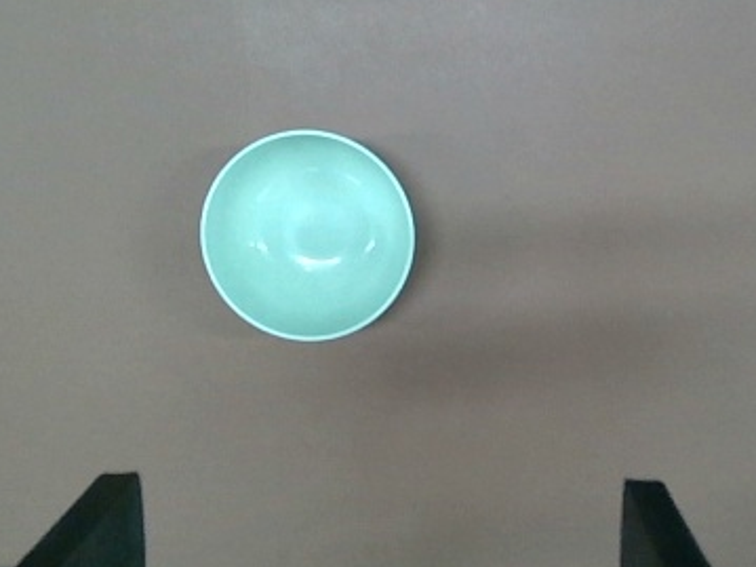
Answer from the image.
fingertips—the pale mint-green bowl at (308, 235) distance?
39.9 cm
